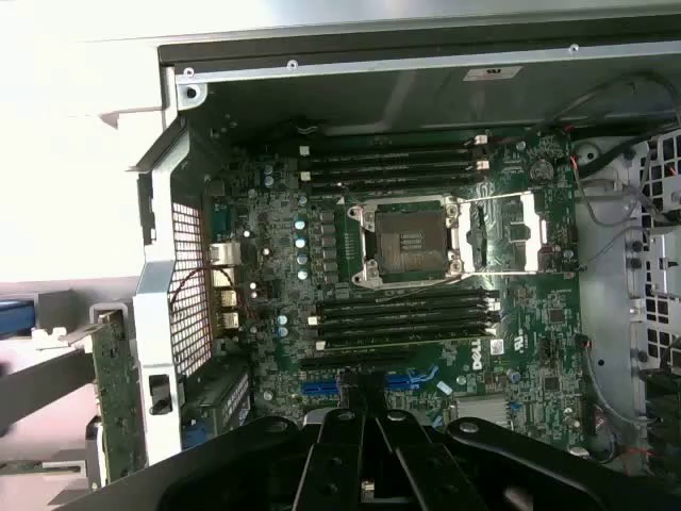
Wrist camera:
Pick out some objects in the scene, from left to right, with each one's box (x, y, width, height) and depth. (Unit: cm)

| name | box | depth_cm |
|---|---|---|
| green circuit board | [93, 311, 53, 172] | 30.9 |
| green circuit board | [210, 131, 375, 317] | 34.9 |

